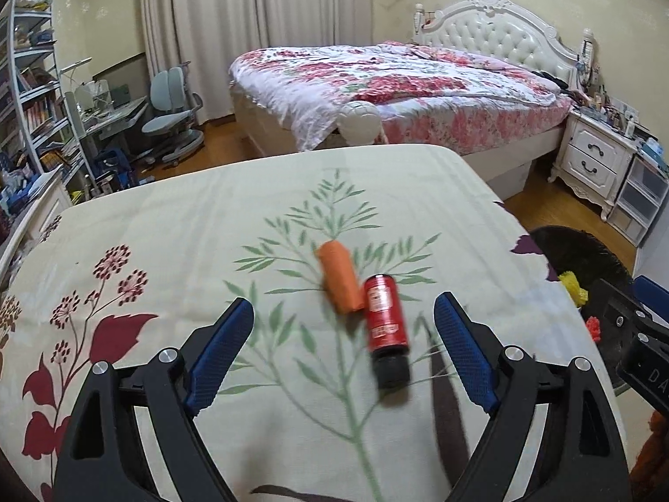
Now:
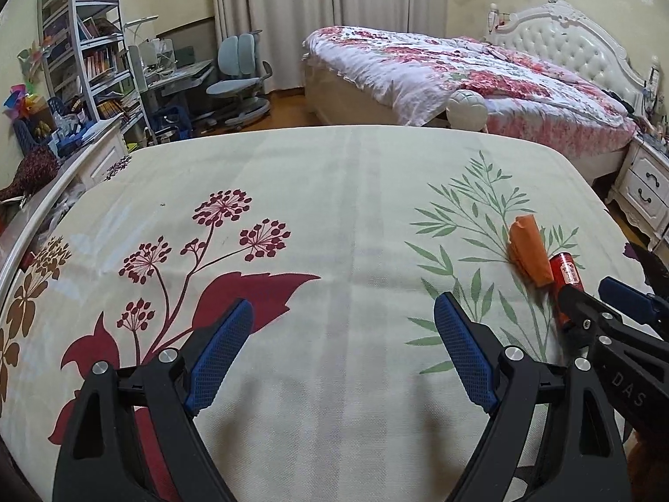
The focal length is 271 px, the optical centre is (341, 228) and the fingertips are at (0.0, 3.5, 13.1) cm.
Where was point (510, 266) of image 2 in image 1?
[323, 293]
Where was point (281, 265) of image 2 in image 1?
[138, 307]
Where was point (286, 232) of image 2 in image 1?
[145, 280]
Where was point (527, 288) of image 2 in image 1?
[337, 316]
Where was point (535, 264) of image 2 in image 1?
[337, 291]
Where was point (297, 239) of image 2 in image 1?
[151, 285]
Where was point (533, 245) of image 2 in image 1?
[331, 272]
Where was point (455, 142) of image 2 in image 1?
[316, 164]
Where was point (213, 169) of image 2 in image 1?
[110, 227]
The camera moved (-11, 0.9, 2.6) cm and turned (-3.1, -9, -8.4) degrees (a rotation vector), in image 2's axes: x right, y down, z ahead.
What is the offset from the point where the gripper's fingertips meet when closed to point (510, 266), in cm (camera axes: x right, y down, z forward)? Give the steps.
Match in image 1: (323, 293)
Lens distortion: too large to triangulate
Estimated depth ≈ 16.5 cm
Right of the camera ≈ 12.2 cm
Down from the camera ≈ 2.7 cm
From the fingertips = (right, down, depth) - fingertips = (12.2, 2.7, 16.5) - (0.0, 3.5, 13.1) = (12.2, -0.8, 3.4) cm
Between the fingers? no
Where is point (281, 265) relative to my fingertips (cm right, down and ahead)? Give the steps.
Match in image 1: (138, 307)
Lens distortion: too large to triangulate
Estimated depth ≈ 17.7 cm
Right of the camera = (x - centre x) · depth / focal length = (281 - 341) · 17.7 / 271 = -3.9 cm
Down from the camera = (y - centre y) · depth / focal length = (265 - 228) · 17.7 / 271 = 2.4 cm
From the fingertips = (right, down, depth) - fingertips = (-3.9, 2.4, 17.7) - (0.0, 3.5, 13.1) = (-3.9, -1.1, 4.6) cm
Between the fingers? no
